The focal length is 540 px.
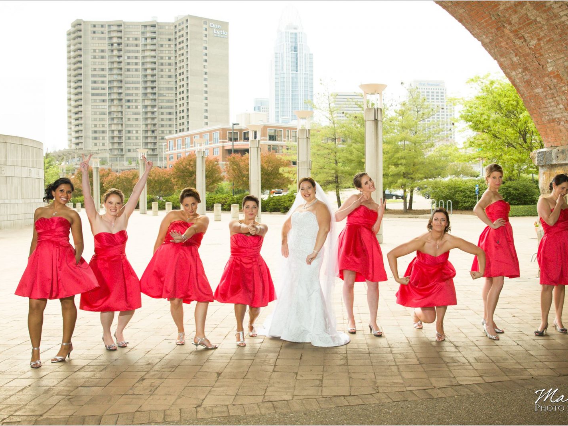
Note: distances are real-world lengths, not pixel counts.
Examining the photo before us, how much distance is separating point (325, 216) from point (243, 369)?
6.23 ft

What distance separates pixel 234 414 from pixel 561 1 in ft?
22.5

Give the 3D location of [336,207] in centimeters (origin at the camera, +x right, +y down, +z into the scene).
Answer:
(438, -48, 4496)

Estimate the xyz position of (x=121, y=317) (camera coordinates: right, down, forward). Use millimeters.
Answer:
(-1712, 1101, 5726)

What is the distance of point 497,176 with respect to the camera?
6.14m

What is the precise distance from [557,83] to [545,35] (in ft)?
3.10

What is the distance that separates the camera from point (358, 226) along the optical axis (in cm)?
637

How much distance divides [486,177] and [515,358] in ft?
7.25

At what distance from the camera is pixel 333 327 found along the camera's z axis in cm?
586

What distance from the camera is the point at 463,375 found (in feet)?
15.2

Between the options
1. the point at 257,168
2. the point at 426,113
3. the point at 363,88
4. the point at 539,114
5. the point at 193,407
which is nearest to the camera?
the point at 193,407

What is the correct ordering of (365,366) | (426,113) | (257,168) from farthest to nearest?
(426,113)
(257,168)
(365,366)

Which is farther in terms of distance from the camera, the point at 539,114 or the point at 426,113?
the point at 426,113

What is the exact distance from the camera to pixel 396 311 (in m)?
7.40

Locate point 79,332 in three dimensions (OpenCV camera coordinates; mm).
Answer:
(-2400, 1411, 6424)

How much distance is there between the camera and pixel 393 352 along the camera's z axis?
5.40 meters

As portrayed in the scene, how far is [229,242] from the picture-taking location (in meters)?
18.3

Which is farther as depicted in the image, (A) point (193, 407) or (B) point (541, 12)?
(B) point (541, 12)

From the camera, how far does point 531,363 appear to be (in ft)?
16.3

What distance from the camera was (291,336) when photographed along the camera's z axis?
5.82 meters

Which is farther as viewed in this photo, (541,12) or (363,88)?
(363,88)

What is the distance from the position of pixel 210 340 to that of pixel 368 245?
82.9 inches

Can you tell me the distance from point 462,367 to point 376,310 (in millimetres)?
1459
